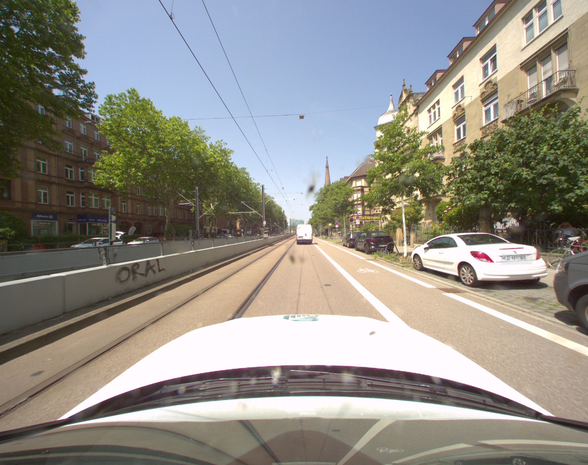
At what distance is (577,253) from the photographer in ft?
10.6

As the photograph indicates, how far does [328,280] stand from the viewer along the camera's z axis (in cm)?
716

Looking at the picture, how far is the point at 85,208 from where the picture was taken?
31457 mm

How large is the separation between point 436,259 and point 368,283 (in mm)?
2657

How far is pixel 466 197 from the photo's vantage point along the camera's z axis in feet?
31.7

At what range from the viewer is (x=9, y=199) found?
80.9 feet

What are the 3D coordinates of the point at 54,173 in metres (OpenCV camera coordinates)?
(-31.91, -7.47, 28.81)

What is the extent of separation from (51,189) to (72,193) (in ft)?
9.36

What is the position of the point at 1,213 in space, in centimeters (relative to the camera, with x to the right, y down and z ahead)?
(-2785, -162, 2069)

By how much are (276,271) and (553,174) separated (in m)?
10.4

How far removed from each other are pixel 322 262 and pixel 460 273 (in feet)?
19.6

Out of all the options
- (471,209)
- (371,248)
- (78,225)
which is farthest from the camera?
(78,225)

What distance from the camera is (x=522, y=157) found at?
26.5 ft

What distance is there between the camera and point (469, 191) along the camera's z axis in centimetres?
1130

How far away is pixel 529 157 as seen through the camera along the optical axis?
25.3 feet

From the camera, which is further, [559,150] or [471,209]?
[471,209]

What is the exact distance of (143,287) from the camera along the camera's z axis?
5.86 meters

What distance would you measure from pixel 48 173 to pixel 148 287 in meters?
36.9

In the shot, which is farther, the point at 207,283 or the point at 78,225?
the point at 78,225

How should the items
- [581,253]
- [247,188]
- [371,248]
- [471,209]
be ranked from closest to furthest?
[581,253] → [471,209] → [371,248] → [247,188]

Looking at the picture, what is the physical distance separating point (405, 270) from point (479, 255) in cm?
322

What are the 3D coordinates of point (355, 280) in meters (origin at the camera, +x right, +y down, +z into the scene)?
(1.82, 1.54, 6.94)
